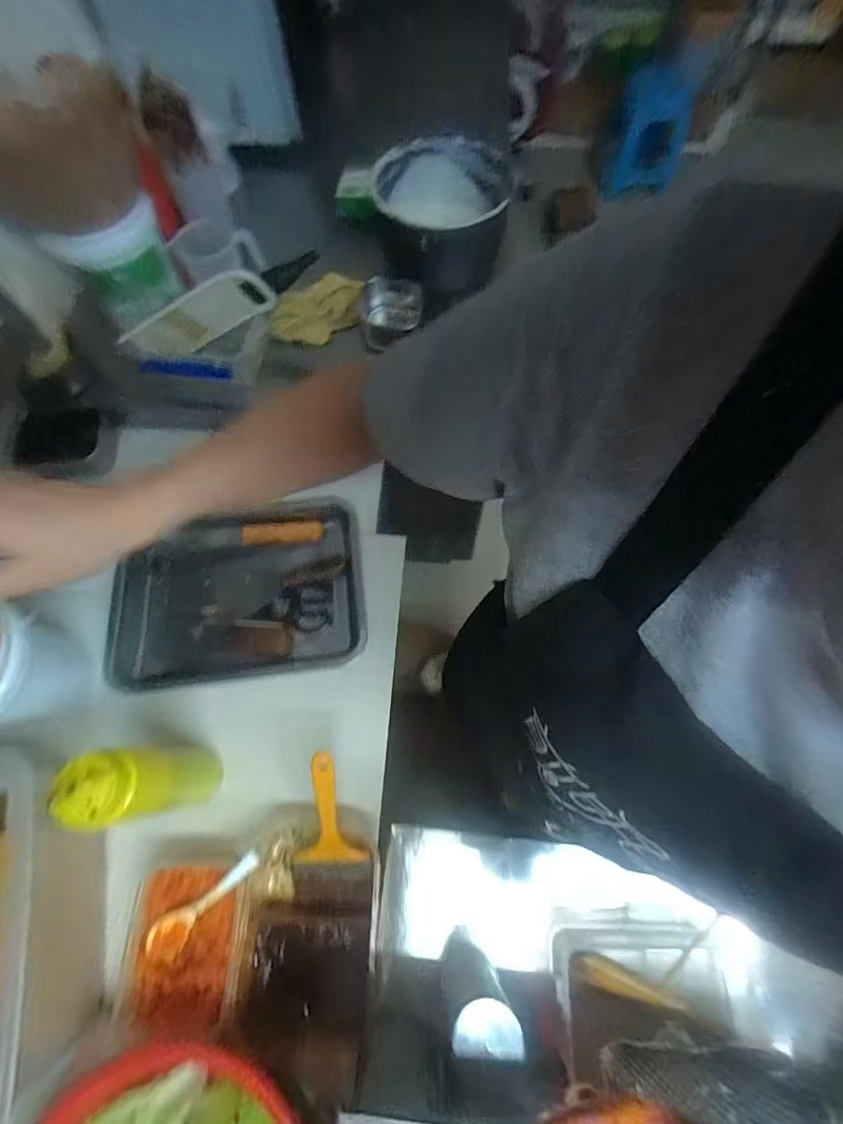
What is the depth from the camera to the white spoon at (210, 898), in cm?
50.2
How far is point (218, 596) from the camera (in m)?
0.64
